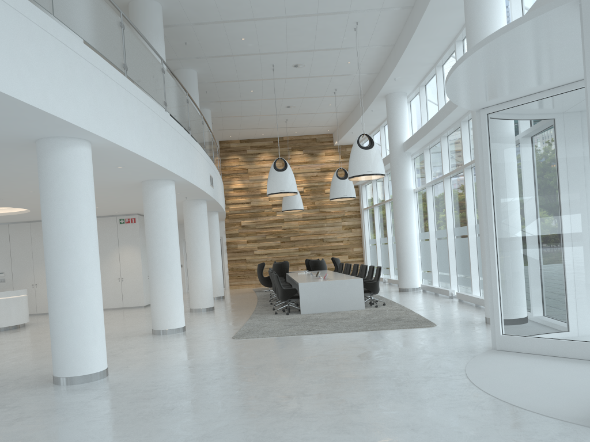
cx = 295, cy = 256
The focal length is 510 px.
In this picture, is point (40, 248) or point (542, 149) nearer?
point (542, 149)

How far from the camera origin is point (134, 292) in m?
16.8

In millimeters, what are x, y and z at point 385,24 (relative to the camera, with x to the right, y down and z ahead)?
(2152, -5506, 12119)

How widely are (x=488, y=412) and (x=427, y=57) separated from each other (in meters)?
10.9

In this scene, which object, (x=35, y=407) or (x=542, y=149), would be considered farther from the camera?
(x=542, y=149)

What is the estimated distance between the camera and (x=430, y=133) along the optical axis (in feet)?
43.6

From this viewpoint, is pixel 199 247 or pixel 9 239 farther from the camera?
pixel 9 239

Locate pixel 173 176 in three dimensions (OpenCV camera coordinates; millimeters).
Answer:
(-2370, -1557, 9939)

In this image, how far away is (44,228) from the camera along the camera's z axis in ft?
21.1

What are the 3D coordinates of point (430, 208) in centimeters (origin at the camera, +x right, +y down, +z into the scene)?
(397, -142, 1501)

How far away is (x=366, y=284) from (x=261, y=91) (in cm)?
786

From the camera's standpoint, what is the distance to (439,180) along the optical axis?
45.4 feet

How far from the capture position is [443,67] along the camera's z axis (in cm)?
1328

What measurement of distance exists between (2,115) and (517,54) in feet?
16.9

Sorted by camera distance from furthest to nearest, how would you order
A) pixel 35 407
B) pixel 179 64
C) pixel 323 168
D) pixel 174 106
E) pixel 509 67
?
1. pixel 323 168
2. pixel 179 64
3. pixel 174 106
4. pixel 35 407
5. pixel 509 67

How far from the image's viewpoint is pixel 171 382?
20.1 ft

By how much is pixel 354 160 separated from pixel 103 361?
7373mm

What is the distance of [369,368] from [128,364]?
3552mm

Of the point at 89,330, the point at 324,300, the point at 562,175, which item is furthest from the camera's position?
the point at 324,300

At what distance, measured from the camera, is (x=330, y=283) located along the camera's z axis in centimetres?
1184

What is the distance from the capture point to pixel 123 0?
10153mm

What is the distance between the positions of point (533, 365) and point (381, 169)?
6.91m

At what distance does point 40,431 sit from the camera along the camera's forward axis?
4621 millimetres
